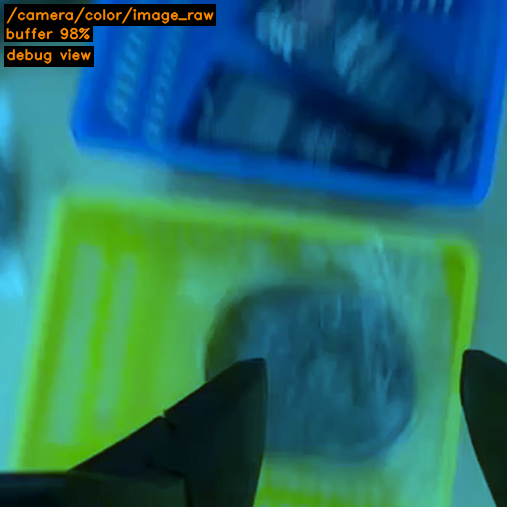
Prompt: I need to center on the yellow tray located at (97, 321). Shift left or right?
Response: left

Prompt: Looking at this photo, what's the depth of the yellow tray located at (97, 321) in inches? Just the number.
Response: 7.9

